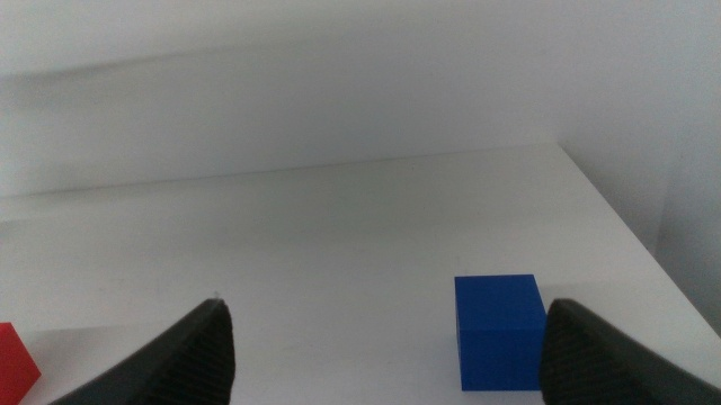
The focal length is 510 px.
A curtain drawn across the picture starting from the right side would cover which first, the red cube located at column 14, row 359 or the blue cube located at column 500, row 331?
Answer:
The blue cube
Which vertical rule-of-thirds line is the red cube located at column 14, row 359 farther from: right or left?
Answer:
Right
After a vertical cut through the gripper's center, which piece, right or left, should I keep to hold on to the blue cube located at column 500, row 331?
Answer:
Right
